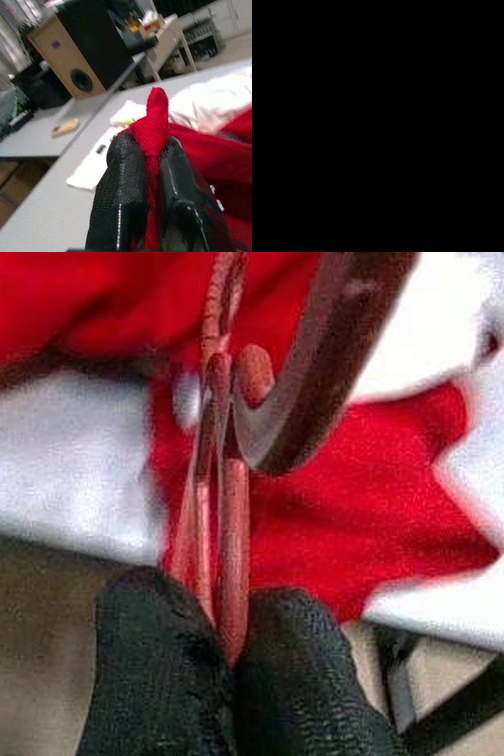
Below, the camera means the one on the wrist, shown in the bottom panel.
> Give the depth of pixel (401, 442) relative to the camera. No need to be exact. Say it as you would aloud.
thirty-six centimetres
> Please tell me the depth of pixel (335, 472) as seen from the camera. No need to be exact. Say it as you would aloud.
thirty-two centimetres
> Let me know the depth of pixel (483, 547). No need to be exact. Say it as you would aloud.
thirty-three centimetres
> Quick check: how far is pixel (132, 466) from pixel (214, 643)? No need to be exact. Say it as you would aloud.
twenty-two centimetres
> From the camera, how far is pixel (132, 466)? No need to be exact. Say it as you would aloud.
twenty-nine centimetres
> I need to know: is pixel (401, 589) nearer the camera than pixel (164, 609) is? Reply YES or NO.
NO
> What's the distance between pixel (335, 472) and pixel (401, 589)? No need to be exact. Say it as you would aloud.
six centimetres
